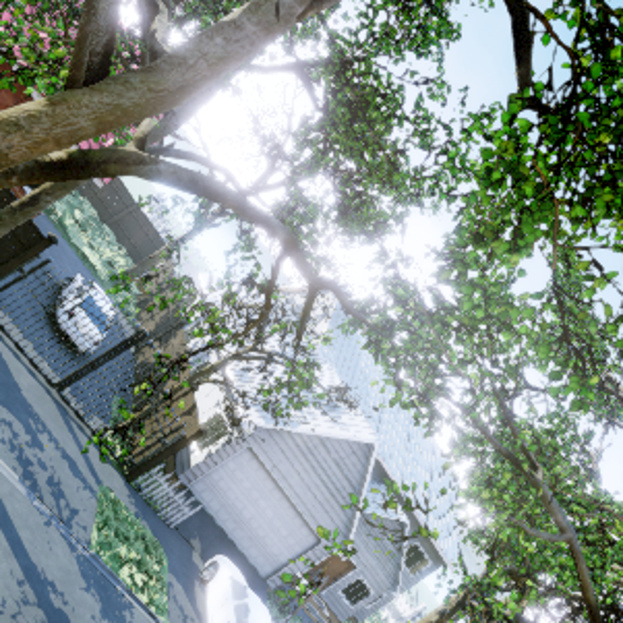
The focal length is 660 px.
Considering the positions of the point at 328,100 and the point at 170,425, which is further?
the point at 170,425

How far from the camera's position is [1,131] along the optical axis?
5.03 metres

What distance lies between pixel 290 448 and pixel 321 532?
15535 millimetres

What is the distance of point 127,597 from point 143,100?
1360cm

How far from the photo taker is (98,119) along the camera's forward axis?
5.26 meters

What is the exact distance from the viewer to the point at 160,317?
1212 inches

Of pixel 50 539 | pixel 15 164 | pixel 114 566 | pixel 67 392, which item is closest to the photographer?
pixel 15 164

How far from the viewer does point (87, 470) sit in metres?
17.5

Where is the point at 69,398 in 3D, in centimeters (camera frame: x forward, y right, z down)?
(1915, -677, 244)

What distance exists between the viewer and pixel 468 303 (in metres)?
5.84

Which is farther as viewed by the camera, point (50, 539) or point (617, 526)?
point (50, 539)

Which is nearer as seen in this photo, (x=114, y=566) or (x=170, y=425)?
(x=114, y=566)

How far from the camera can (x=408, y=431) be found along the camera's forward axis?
120ft

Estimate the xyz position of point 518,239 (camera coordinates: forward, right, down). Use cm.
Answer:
(559, 179, -62)

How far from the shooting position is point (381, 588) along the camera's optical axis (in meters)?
32.0

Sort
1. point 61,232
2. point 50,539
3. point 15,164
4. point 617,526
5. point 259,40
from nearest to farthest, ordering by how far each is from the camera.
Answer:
point 15,164, point 259,40, point 617,526, point 50,539, point 61,232

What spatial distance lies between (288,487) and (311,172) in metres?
12.2

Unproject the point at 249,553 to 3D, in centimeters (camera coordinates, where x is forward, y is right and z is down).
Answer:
(2373, -213, 857)

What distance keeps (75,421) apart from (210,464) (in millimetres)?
5084

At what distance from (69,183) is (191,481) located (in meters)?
11.5

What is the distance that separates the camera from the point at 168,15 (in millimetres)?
6478

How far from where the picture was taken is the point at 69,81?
530 centimetres

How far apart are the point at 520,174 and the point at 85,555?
1347cm
